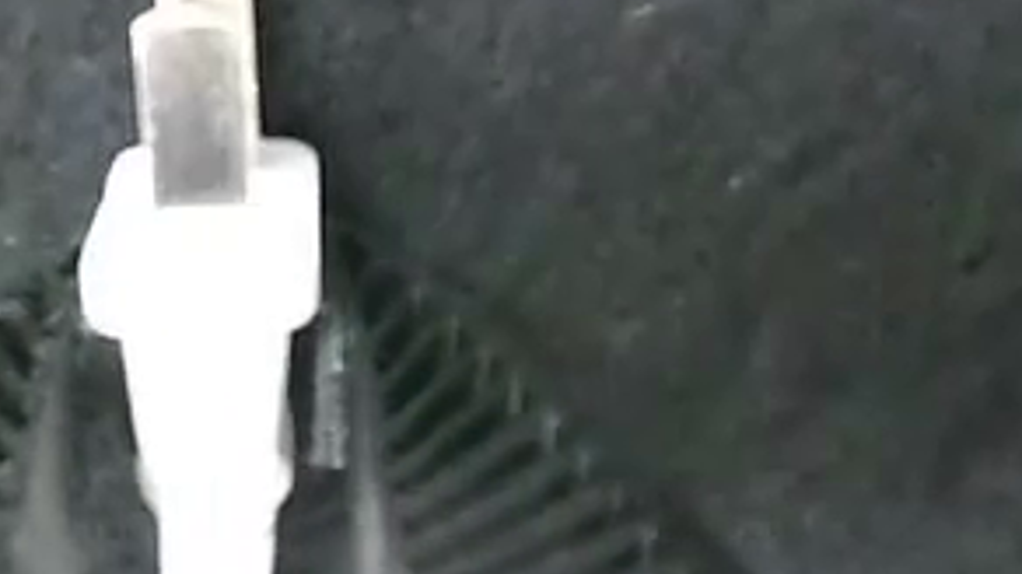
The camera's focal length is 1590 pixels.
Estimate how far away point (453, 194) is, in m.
0.115
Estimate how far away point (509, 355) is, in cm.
11.1
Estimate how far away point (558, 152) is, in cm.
11.4
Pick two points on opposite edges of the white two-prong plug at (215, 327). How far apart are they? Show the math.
Actual span ≈ 1.5 cm
Endpoints: (89, 327), (302, 327)
Span in the image = 302 - 89 = 213 px
